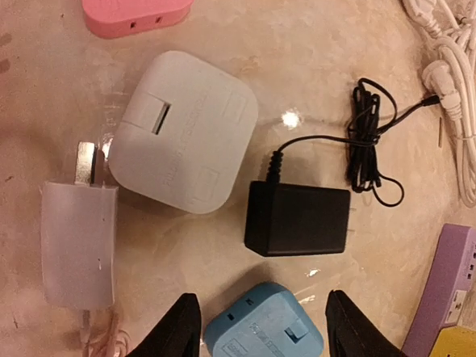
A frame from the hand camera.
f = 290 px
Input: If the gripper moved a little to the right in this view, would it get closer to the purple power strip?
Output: yes
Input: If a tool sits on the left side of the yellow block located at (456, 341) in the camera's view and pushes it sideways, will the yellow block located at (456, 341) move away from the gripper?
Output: yes
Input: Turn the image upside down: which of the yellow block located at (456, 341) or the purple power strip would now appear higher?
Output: the yellow block
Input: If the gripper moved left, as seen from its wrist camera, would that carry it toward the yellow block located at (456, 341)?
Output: no
